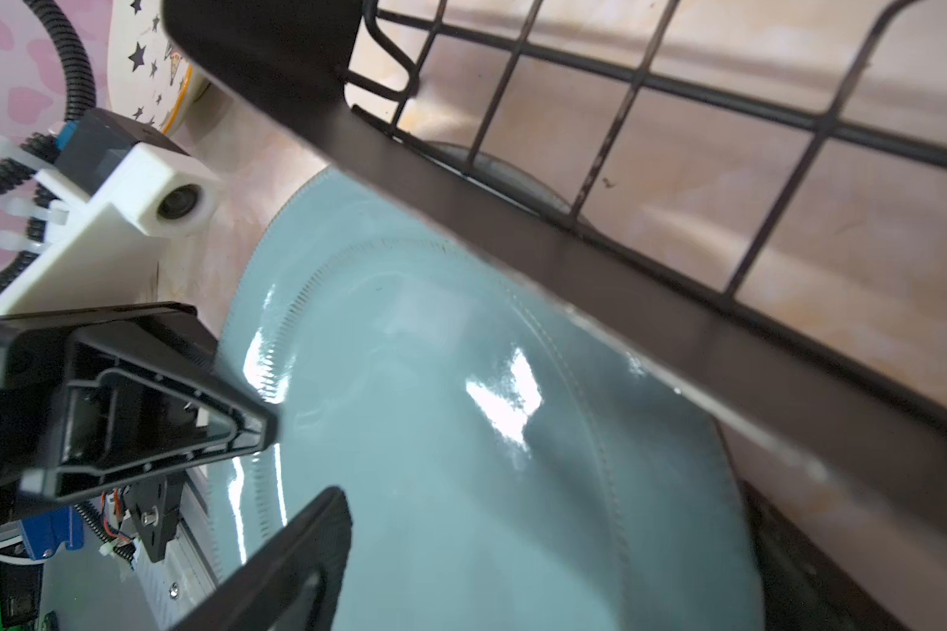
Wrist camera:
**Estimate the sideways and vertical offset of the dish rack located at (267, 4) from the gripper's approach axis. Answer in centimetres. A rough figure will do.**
Left by 7cm and up by 10cm.

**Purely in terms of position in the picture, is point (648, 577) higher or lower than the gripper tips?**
Lower.

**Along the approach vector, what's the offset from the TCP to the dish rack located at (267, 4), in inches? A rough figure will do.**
3in.

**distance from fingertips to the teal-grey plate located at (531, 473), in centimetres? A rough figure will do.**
2cm.

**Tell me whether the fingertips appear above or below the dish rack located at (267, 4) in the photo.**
Below.

